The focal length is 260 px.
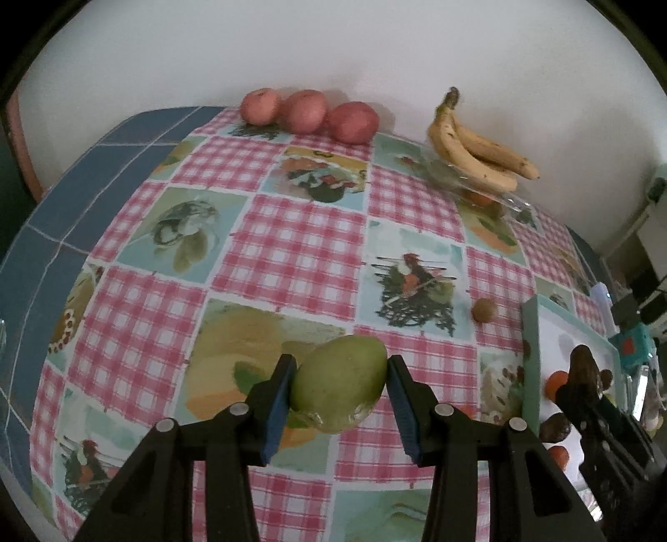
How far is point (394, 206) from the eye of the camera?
0.942 ft

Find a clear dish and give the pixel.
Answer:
(475,189)

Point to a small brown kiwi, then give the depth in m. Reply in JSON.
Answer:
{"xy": [483, 309], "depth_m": 0.228}

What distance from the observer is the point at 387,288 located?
23.3 cm

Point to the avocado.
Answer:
[582, 367]

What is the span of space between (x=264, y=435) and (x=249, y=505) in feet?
0.080

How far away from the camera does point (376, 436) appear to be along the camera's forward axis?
16.7 centimetres

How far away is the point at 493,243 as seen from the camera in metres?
0.297

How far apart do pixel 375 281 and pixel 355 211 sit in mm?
88

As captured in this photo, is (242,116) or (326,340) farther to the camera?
(242,116)

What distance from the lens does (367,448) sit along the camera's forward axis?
0.161 metres

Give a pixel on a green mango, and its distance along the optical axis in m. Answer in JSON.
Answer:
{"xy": [340, 382], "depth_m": 0.094}

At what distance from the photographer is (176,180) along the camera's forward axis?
0.251 m

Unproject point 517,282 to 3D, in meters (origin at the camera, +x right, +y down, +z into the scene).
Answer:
(0.232, -0.013, 0.273)

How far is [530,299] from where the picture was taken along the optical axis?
9.56 inches

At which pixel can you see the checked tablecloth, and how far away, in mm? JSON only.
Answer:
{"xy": [300, 246], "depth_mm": 236}

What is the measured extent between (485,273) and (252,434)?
293mm

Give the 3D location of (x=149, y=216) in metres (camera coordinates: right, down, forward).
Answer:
(-0.210, -0.085, 0.219)

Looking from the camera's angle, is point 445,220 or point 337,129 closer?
point 445,220

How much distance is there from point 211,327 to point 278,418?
13.1 cm

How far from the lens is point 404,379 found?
9.1 centimetres

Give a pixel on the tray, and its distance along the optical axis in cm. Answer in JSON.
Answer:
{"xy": [530, 333], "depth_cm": 22.5}

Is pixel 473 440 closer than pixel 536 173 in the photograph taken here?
Yes
